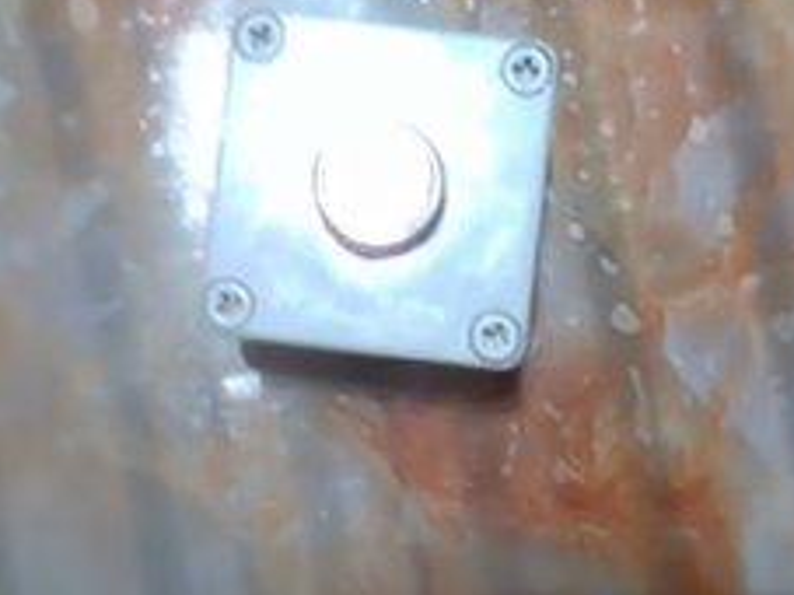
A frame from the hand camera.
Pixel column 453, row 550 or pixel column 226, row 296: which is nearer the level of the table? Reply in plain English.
It's pixel column 453, row 550.
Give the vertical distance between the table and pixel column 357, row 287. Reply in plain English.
Its height is 3.4 in.
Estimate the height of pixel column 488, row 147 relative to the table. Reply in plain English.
It's 3.4 in up.
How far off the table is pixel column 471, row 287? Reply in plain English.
It's 3.4 in up.
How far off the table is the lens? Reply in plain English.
It's 17.2 in up.
